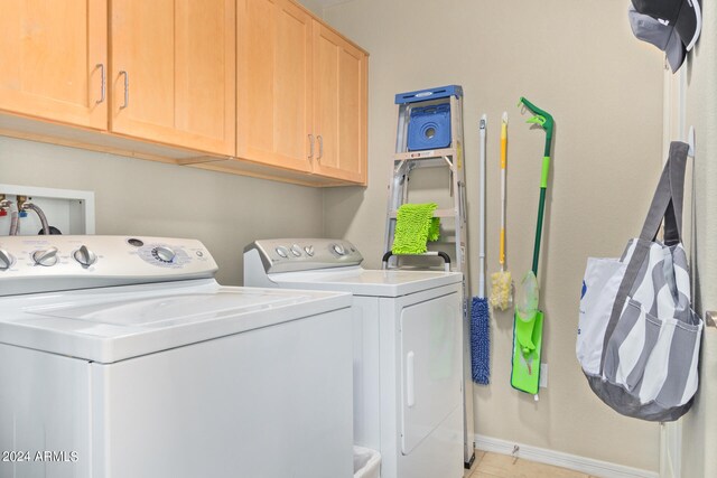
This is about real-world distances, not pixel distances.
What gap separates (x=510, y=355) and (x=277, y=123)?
1.73 meters

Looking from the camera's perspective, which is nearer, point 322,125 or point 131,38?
point 131,38

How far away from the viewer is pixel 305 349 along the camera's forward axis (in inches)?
45.4

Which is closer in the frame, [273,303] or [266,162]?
[273,303]

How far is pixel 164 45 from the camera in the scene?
5.07ft

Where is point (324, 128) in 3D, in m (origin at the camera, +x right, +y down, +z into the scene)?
(-0.18, -0.59, 2.44)

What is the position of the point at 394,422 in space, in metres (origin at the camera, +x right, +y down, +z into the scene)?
(0.13, 0.65, 1.60)

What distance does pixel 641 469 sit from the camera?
2.21 metres

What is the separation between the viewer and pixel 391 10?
281 cm

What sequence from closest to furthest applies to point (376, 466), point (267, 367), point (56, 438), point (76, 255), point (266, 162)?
point (56, 438) → point (267, 367) → point (76, 255) → point (376, 466) → point (266, 162)

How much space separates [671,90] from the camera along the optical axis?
186cm

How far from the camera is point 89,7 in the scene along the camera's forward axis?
1326mm

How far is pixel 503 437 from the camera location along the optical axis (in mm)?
2516

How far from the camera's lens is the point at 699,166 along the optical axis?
3.27ft

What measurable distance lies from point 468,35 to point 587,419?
218 centimetres

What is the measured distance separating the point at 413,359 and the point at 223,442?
0.93 m

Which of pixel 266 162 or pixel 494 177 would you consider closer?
pixel 266 162

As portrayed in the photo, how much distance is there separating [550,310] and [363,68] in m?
1.80

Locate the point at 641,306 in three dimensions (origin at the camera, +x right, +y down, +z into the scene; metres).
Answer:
(0.62, 0.15, 0.99)

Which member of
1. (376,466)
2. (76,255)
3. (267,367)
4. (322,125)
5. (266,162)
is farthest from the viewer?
(322,125)

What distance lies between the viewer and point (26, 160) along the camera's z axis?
4.93 feet

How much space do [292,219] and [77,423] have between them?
2.05 m

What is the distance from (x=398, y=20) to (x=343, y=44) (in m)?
0.44
